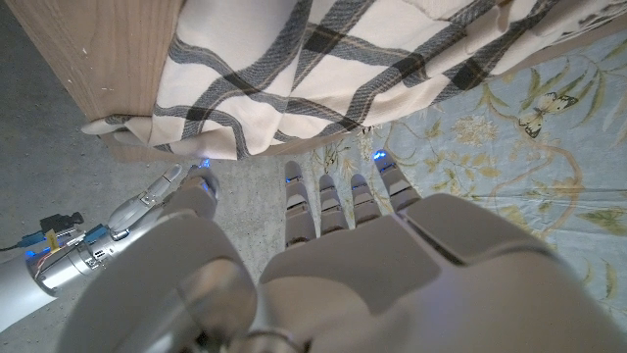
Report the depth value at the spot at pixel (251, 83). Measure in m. Depth: 0.270 m.
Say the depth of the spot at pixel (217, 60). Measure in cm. It's about 24.5 cm away.
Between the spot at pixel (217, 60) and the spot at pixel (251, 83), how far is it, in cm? It's about 4.2 cm.
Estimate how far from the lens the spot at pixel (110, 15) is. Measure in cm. Somewhere near 18.8 cm.
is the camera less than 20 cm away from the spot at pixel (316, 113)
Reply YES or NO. NO
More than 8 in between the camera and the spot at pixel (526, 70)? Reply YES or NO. YES
